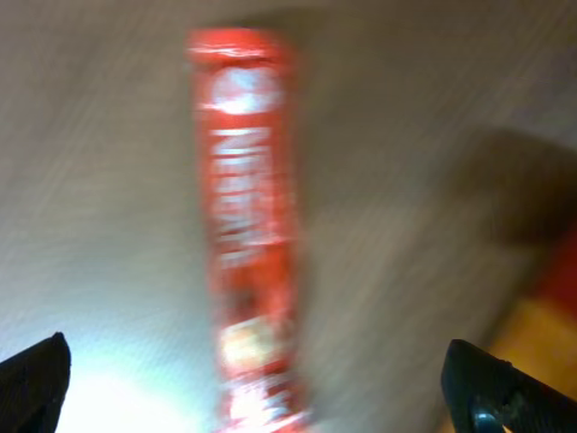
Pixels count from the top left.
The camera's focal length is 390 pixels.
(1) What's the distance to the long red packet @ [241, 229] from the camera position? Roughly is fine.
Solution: 14 cm.
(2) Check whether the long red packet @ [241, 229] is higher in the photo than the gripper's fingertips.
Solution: Yes.
